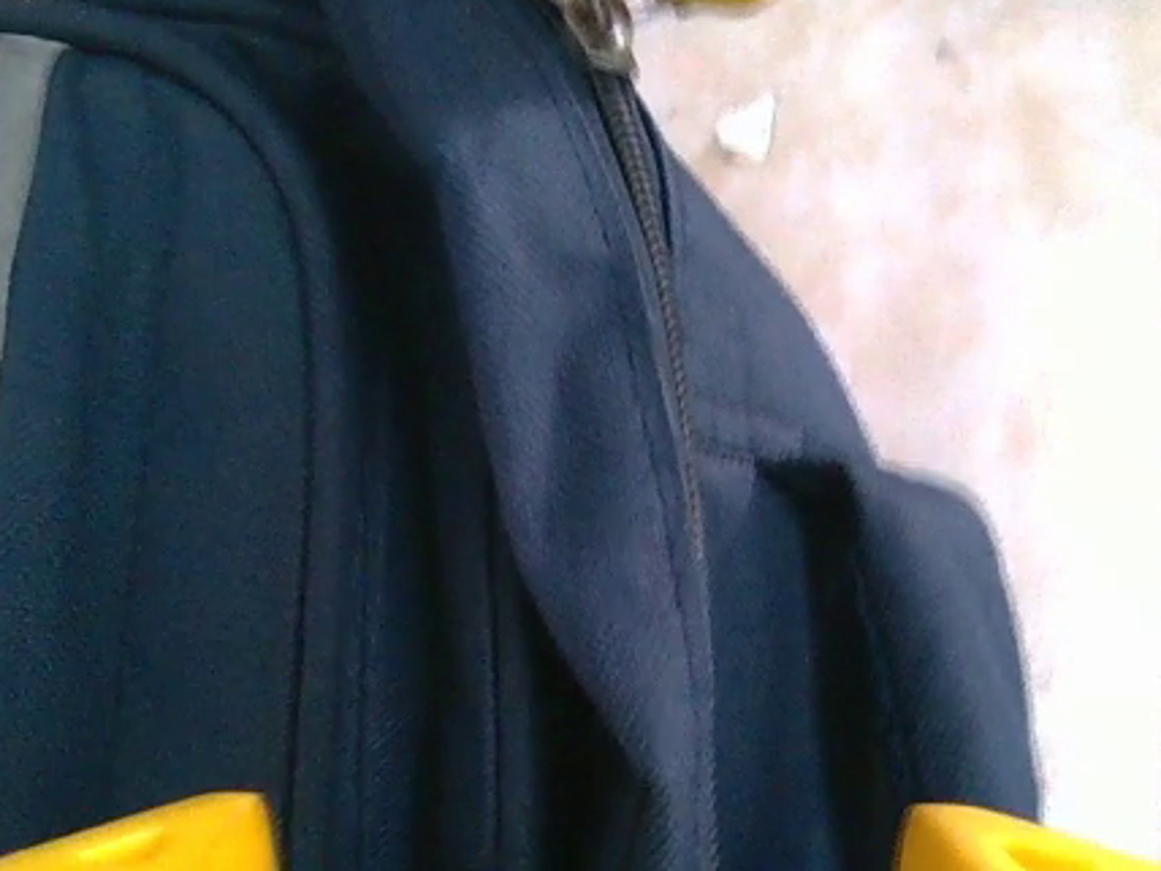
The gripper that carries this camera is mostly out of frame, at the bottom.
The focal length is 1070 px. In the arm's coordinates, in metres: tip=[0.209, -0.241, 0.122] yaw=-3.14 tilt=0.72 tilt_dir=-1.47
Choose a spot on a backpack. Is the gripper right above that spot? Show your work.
Backpack: at (267, 392)
Going straight down, the gripper lands at: (603, 841)
Offset right in the image ~ -0.042 m
Offset up in the image ~ 0.052 m
Image right, in the arm's axes = (cos(yaw), sin(yaw)) = (cos(-3.14), sin(-3.14)) = (-1.000, -0.002)
Image up, in the arm's axes = (-sin(yaw), cos(yaw)) = (0.002, -1.000)
Move = offset right * image right + offset up * image up = -0.042 * (-1.000, -0.002) + 0.052 * (0.002, -1.000) = (0.042, -0.052) m
Goal = tip + move = (0.209, -0.241) + (0.042, -0.052) = (0.251, -0.293) m
Length of the move = sqrt(0.042**2 + (-0.052)**2) = 0.067 m
Lined up (within 0.02 m)? 0.067 >= 0.02, so no
